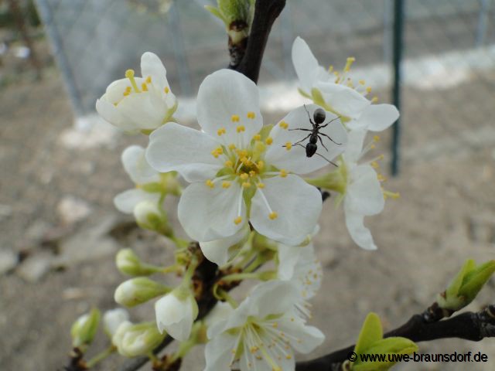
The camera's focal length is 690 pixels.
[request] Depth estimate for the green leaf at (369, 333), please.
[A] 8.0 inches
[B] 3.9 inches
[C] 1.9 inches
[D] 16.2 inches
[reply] B
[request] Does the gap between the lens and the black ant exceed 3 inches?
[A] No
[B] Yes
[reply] B
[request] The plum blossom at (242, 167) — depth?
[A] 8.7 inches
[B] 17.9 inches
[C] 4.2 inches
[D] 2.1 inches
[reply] C
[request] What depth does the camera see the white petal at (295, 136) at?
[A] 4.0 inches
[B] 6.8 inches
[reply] A
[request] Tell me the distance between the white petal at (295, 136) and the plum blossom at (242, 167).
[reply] 0.4 inches
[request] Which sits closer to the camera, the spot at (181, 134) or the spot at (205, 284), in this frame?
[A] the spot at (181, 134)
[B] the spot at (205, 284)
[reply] A
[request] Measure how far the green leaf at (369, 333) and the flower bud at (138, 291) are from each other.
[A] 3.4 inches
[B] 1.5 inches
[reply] B
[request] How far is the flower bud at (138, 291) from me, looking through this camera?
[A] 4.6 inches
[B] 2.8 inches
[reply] A
